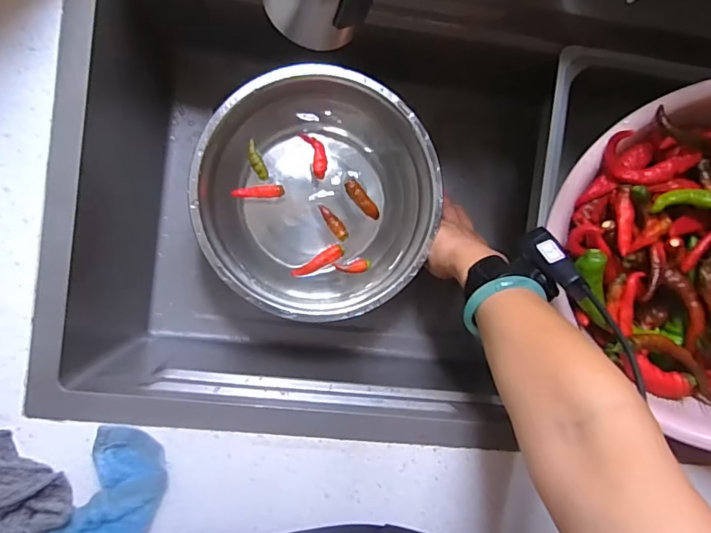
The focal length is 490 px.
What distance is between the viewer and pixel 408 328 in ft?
2.034

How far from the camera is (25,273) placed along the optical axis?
1.234ft

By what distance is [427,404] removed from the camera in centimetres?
44.8

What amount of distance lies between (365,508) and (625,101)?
1.563 feet

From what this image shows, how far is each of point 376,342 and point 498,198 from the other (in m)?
0.243

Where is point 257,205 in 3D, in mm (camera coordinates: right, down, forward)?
(-117, -72, 584)

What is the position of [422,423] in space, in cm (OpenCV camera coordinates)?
(5.8, 13.7, 42.6)

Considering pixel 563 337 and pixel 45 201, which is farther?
pixel 45 201

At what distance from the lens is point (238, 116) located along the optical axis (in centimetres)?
49.0

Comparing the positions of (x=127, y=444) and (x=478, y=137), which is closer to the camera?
(x=127, y=444)

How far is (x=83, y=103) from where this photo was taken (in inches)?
14.91

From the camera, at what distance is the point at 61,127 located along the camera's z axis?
1.229 ft

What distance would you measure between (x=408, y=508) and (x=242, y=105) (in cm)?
40.5

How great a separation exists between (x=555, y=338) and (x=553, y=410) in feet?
0.164

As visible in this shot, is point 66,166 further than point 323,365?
No

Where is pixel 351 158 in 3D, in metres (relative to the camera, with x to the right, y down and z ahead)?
(-0.005, -0.129, 0.586)

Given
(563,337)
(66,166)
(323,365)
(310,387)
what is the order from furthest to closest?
(323,365)
(310,387)
(66,166)
(563,337)

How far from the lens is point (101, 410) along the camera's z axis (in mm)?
376

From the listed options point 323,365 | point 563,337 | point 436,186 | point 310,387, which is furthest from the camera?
point 323,365

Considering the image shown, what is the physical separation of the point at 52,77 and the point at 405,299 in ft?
1.412

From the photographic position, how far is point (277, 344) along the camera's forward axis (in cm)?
60.0

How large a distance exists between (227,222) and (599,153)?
0.378m

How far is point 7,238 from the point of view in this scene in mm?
373
